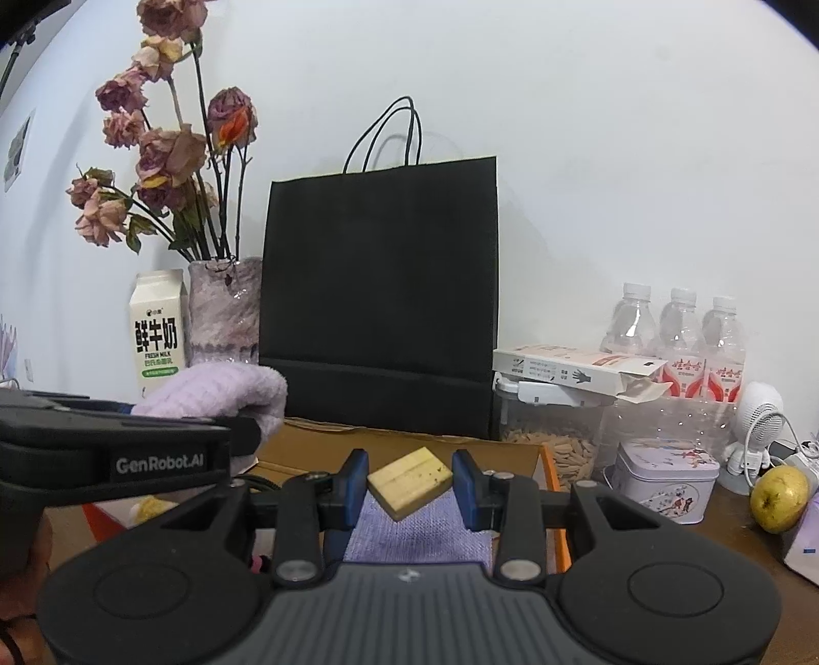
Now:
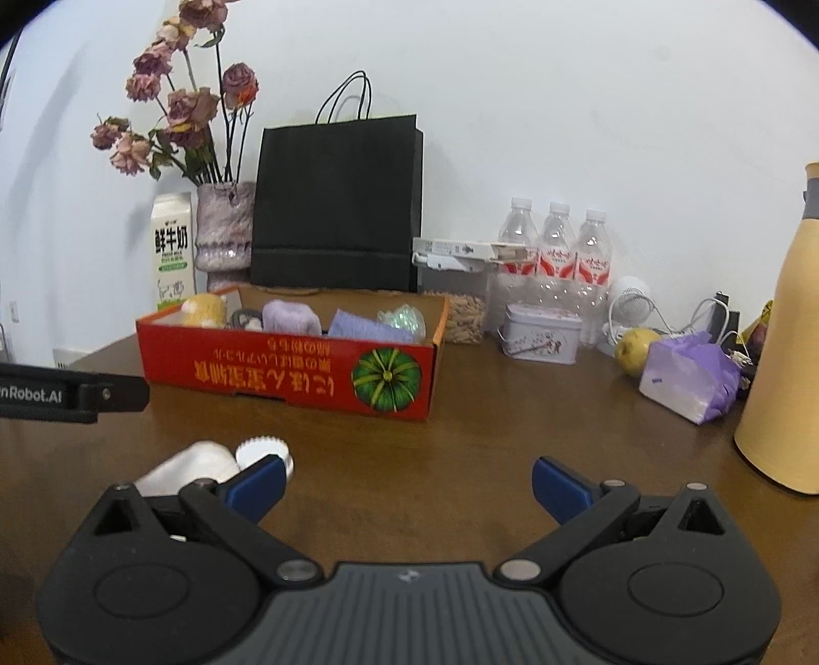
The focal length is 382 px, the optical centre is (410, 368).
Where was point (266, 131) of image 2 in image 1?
[275, 185]
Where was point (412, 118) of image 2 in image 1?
[490, 162]
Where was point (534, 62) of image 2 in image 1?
[631, 90]
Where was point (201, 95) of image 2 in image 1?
[180, 135]
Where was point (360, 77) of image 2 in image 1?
[405, 108]
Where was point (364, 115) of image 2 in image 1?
[413, 161]
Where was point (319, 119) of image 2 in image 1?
[348, 167]
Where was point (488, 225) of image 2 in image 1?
[586, 321]
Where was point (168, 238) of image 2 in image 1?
[151, 334]
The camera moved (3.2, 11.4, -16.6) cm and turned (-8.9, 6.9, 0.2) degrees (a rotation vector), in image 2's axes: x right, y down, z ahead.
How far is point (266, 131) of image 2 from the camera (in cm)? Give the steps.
Match in image 1: (275, 185)
Lens distortion: too large to triangulate
Depth ≈ 47.7 cm
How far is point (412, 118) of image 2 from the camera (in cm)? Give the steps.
Match in image 1: (490, 162)
Lens distortion: too large to triangulate
Depth ≈ 43.0 cm
